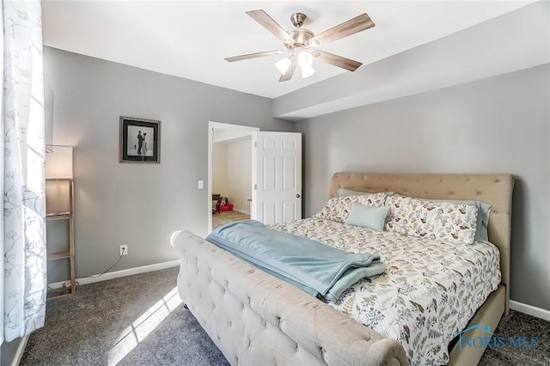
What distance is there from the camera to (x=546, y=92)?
2295mm

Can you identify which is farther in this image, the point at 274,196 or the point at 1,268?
the point at 274,196

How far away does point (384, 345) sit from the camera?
2.91ft

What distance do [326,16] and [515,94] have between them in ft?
6.27

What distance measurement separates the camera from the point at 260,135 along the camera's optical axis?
413 cm

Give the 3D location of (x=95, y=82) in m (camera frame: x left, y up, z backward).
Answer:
(1.99, 1.12, -2.96)

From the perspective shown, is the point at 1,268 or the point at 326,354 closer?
the point at 326,354

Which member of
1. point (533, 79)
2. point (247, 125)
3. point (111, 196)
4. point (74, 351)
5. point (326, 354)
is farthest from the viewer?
point (247, 125)

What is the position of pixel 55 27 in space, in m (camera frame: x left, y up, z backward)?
(1.90, 1.34, -2.30)

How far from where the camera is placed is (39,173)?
1.59 m

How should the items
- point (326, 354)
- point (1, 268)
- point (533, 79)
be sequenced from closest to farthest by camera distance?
point (326, 354) → point (1, 268) → point (533, 79)

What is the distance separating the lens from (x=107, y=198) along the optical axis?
10.1 ft

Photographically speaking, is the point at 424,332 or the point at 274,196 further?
the point at 274,196

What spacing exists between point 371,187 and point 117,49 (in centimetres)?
331

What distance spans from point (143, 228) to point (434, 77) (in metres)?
3.66

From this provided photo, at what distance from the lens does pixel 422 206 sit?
2.62 meters

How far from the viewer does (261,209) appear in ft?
13.6

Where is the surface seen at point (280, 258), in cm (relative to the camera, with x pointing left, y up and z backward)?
(-3, -47, -167)

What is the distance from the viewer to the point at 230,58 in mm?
2170

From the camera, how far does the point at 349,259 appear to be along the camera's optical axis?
161cm

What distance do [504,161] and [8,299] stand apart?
3804mm

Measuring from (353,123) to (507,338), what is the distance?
281 centimetres

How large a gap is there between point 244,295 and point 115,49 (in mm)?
2772
